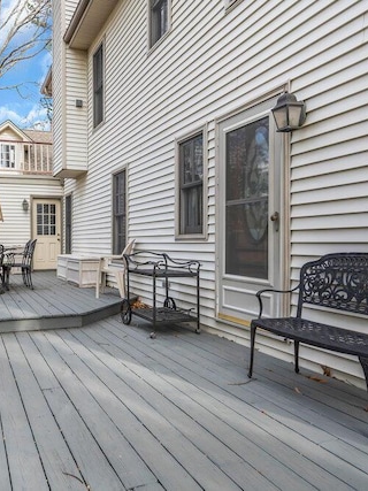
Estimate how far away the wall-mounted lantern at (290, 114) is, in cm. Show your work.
Edges: (286, 91), (286, 132)
Physical size ≈ 32.5 cm
Size in the image = 132 − 91 = 41 px
Focal length ≈ 390 px
Distance = focal length × physical size / size in the image = 390 × 32.5 / 41 = 309.1 cm
